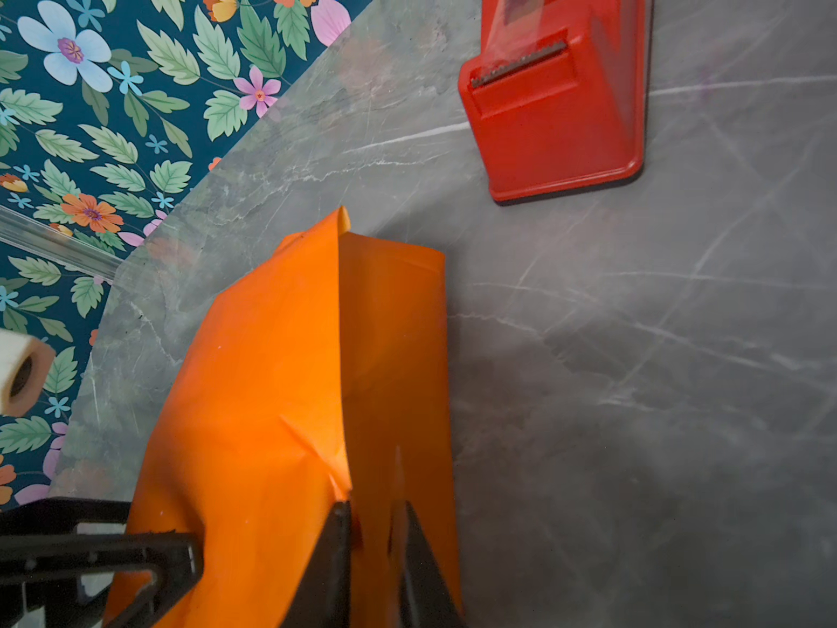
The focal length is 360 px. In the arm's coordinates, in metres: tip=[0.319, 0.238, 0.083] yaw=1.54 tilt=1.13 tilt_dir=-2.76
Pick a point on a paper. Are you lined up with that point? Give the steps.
Paper: at (285, 365)
Going straight down, the gripper lands at: (362, 519)
Offset right in the image ≈ -0.028 m
Offset up in the image ≈ 0.045 m
Image right, in the arm's axes = (cos(yaw), sin(yaw)) = (cos(1.54), sin(1.54)) = (0.031, 1.000)
Image up, in the arm's axes = (-sin(yaw), cos(yaw)) = (-1.000, 0.031)
Move = offset right · image right + offset up · image up = -0.028 · (0.031, 1.000) + 0.045 · (-1.000, 0.031) = (-0.046, -0.027) m
Goal = tip + move = (0.319, 0.238) + (-0.046, -0.027) = (0.273, 0.211) m
Distance to move = √((-0.046)² + (-0.027)²) = 0.053 m
Lined up (within 0.02 m)? 0.053 ≥ 0.02, so no
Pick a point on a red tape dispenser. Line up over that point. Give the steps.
Red tape dispenser: at (560, 111)
Going straight down, the gripper lands at: (362, 519)
Offset right in the image ≈ 0.071 m
Offset up in the image ≈ 0.118 m
Image right, in the arm's axes = (cos(yaw), sin(yaw)) = (cos(1.54), sin(1.54)) = (0.031, 1.000)
Image up, in the arm's axes = (-sin(yaw), cos(yaw)) = (-1.000, 0.031)
Move = offset right · image right + offset up · image up = 0.071 · (0.031, 1.000) + 0.118 · (-1.000, 0.031) = (-0.116, 0.075) m
Goal = tip + move = (0.319, 0.238) + (-0.116, 0.075) = (0.203, 0.313) m
Distance to move = √((-0.116)² + 0.075²) = 0.138 m
Lined up already (within 0.02 m)? 0.138 ≥ 0.02, so no
